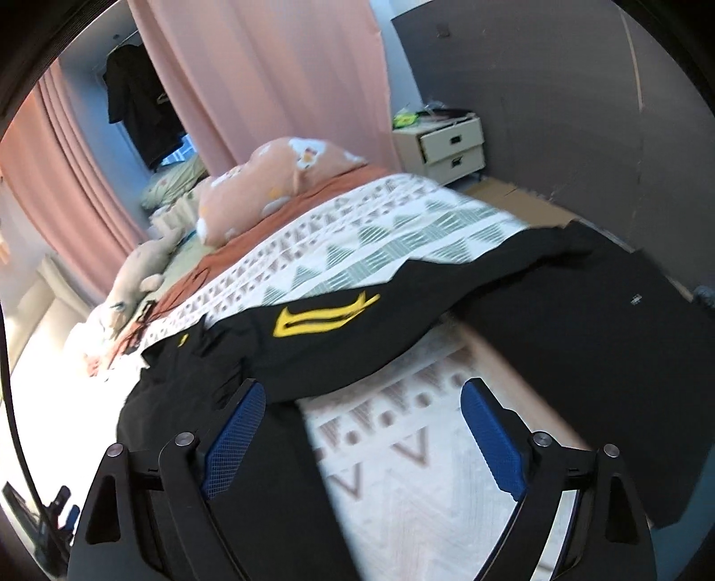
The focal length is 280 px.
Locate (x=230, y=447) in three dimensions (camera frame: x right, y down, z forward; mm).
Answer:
(-42, 45, 72)

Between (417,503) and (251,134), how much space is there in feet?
5.266

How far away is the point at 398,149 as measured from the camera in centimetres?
130.0

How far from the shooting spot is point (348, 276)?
503 mm

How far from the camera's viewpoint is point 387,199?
63.1cm

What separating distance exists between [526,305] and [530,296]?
0.040 feet

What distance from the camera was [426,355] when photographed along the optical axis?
0.328 metres

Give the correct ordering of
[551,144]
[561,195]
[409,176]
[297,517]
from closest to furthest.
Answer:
[297,517] < [409,176] < [551,144] < [561,195]

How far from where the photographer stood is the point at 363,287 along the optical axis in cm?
46.4

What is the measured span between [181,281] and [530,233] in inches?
42.31

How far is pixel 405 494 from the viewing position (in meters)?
0.227

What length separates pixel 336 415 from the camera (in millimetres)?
321

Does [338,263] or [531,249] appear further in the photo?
[338,263]

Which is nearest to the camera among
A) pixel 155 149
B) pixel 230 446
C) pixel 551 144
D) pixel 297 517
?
pixel 230 446

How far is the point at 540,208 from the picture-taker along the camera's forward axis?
42.90 inches

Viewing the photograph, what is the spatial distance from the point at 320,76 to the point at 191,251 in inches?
44.61

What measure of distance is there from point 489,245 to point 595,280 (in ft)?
0.759

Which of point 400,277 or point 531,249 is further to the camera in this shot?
point 400,277

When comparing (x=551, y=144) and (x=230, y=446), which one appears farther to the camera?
(x=551, y=144)

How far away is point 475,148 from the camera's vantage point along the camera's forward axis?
48.88 inches

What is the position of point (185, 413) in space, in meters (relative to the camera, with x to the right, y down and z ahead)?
(-0.324, 0.195, 0.402)

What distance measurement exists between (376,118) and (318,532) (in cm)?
168.2

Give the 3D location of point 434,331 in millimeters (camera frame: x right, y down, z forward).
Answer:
(94, 31, 347)
